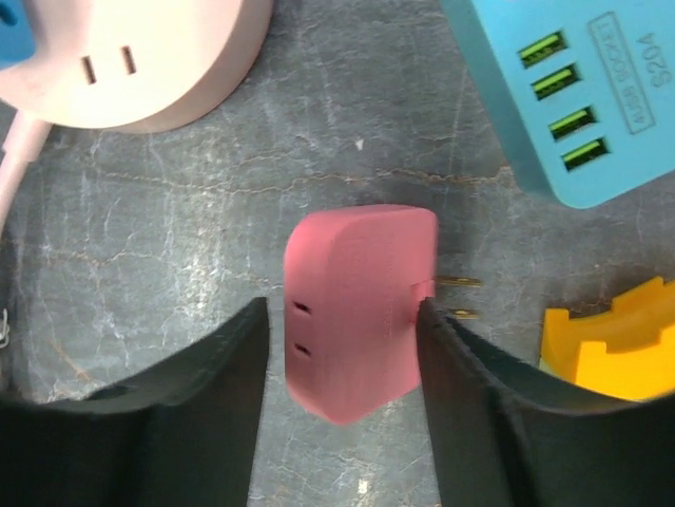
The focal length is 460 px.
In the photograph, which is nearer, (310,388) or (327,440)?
(310,388)

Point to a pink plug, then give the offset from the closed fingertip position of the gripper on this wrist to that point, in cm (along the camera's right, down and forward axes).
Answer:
[357,306], offset (0.4, -0.2, -1.9)

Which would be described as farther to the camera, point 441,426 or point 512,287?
point 512,287

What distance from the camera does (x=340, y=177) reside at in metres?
0.164

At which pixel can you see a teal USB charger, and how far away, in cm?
[589,95], 12.3 cm

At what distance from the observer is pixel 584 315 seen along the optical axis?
0.548 feet

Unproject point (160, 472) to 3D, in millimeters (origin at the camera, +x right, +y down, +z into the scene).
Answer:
(-23, 29, 61)

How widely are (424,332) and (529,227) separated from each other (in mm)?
67

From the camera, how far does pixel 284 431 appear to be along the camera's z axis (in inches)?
7.41

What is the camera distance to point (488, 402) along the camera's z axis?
0.069 meters

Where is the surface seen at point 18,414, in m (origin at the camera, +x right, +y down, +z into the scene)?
(-0.027, 0.014, 0.039)

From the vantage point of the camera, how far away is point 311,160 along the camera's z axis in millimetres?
163

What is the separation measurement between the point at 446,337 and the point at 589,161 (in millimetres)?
68

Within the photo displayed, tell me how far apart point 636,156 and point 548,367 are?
7.8cm

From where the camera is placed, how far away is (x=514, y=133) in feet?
0.452

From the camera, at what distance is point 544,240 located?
16.2 cm

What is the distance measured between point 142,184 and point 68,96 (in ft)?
0.133

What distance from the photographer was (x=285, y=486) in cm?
19.4

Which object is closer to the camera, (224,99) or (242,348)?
(242,348)
